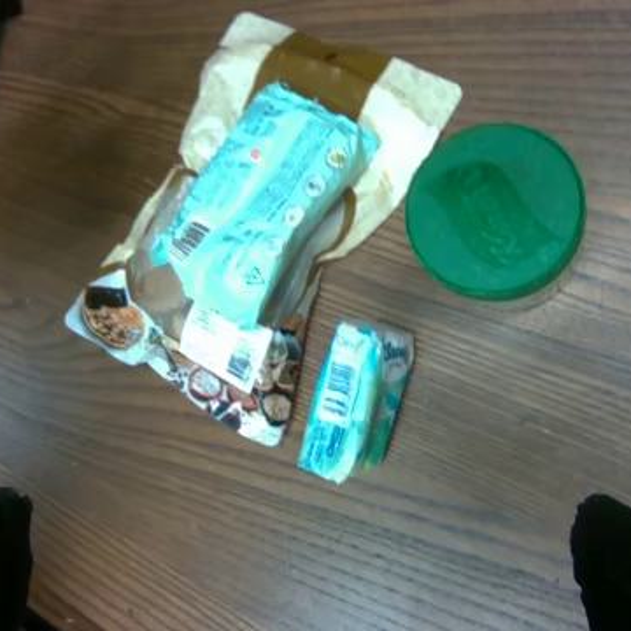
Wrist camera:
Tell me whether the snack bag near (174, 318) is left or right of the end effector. left
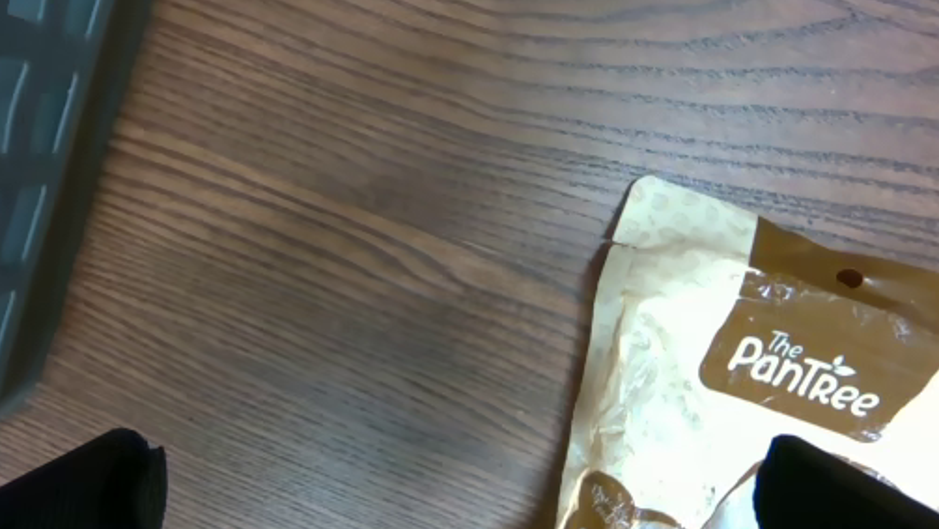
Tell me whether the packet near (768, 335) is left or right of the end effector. right
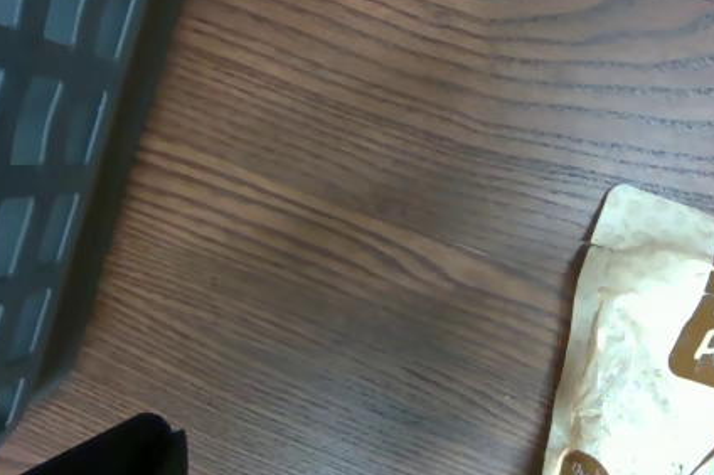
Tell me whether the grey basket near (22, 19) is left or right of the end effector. left
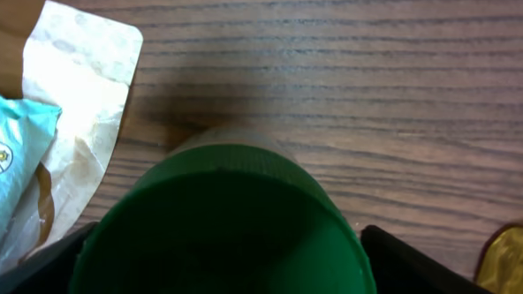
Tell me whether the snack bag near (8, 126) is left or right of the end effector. left
